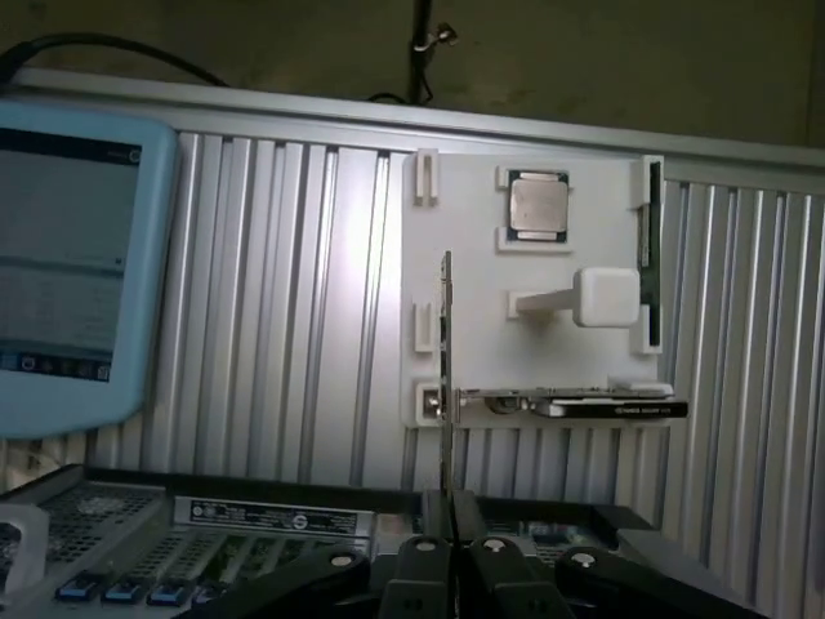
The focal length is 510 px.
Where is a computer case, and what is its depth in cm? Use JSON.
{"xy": [259, 517], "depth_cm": 36.3}
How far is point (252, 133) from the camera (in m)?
0.39
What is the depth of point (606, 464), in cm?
39.4
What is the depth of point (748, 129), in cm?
131.6
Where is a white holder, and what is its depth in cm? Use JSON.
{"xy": [471, 232], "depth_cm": 38.5}
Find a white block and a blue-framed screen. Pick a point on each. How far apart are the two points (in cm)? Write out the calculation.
White block: pixel (606, 297), depth ≈ 24.4 cm
Blue-framed screen: pixel (63, 259), depth ≈ 34.8 cm
Offset in the image plane ≈ 33.6 cm
Depth offset = 34.8 − 24.4 = 10.4 cm
Straight-line distance = √(offset in the image plane² + depth offset²) = √(33.6² + 10.4²) = 35.2 cm
